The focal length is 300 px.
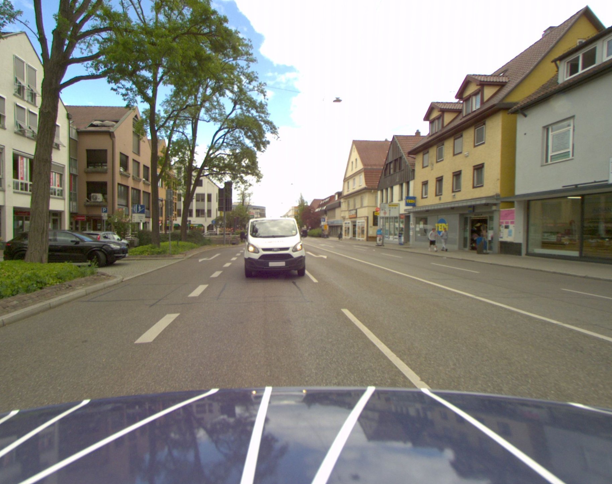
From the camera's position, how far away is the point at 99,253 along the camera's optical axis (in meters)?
12.7

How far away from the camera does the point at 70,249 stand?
12077mm

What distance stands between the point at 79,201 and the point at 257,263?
95.7ft

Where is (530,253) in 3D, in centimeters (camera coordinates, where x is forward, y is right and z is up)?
(1788, 1173, -56)

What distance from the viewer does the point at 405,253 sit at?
925 inches

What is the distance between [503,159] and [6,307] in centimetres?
2315

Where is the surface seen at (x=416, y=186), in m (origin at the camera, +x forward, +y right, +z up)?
(29.63, 9.96, 5.20)

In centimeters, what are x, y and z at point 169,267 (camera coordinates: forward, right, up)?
(1351, -645, -118)

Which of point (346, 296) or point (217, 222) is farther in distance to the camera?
point (217, 222)

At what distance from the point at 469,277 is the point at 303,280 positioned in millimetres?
5719

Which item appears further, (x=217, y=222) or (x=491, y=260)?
(x=217, y=222)

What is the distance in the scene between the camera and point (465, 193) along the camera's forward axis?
74.4 feet

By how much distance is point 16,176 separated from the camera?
21.0 metres

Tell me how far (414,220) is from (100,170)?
3105 cm

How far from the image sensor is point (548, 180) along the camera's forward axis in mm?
16453

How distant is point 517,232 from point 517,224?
1.36 feet

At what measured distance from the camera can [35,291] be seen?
6.25 metres

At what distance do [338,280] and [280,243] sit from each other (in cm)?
225

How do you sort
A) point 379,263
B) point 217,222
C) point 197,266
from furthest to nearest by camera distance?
point 217,222 → point 379,263 → point 197,266

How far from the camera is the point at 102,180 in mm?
28304

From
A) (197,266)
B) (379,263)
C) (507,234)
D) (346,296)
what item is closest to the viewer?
(346,296)

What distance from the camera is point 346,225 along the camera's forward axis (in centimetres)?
5330

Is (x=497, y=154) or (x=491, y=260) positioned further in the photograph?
(x=497, y=154)
